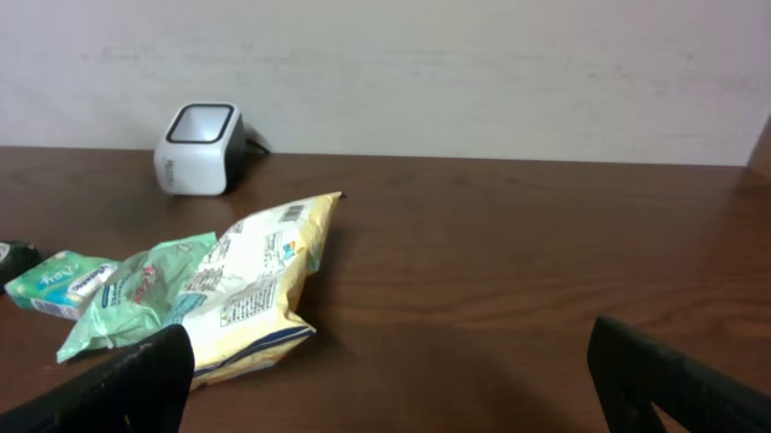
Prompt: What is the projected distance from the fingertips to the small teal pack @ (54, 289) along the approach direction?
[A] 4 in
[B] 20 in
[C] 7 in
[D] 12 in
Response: C

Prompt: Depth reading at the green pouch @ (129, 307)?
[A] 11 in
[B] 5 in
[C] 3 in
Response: A

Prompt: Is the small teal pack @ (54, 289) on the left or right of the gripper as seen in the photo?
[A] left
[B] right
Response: A

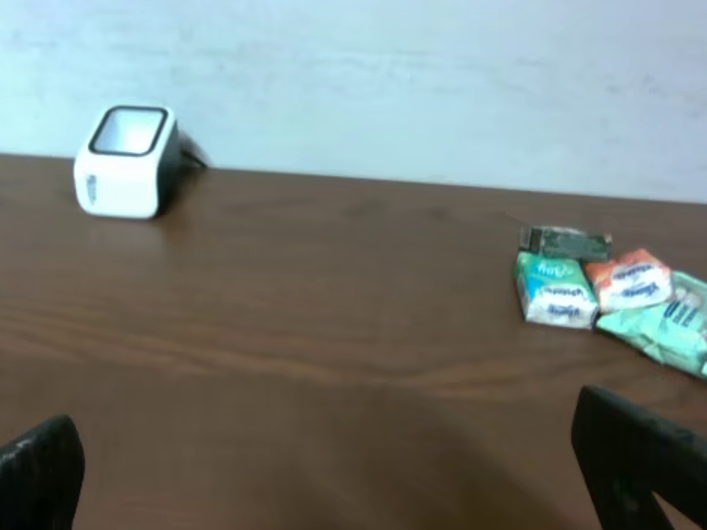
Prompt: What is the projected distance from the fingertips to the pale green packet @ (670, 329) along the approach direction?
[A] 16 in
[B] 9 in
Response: B

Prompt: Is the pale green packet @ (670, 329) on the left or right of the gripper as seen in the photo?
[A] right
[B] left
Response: A

